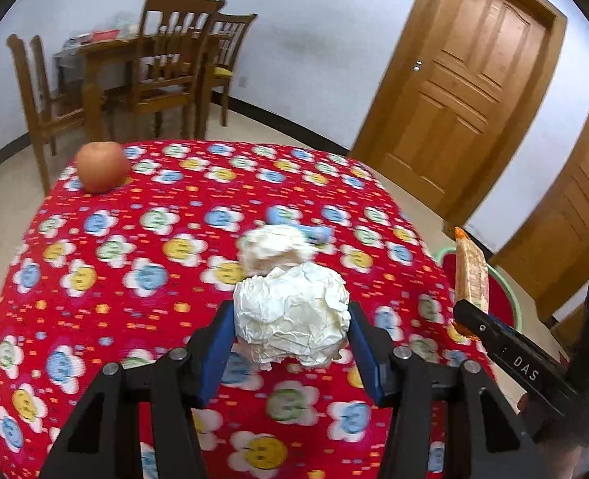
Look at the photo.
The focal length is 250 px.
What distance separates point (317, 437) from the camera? 13.3 cm
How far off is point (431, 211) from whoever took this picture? 168.9 cm
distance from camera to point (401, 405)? 5.2 cm
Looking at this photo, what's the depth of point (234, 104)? 194.9 cm
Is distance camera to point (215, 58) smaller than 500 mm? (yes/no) no
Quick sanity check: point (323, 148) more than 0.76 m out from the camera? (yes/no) yes
